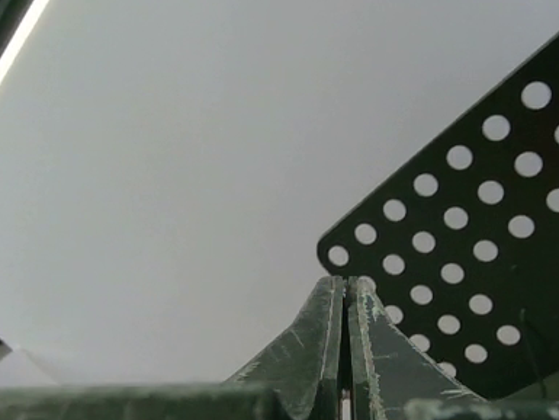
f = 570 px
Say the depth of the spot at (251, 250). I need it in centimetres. 89.3 centimetres
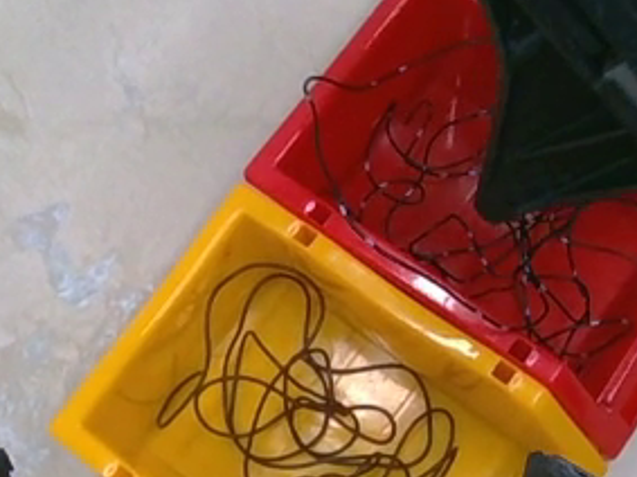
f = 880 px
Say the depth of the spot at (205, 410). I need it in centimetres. 38.5 centimetres
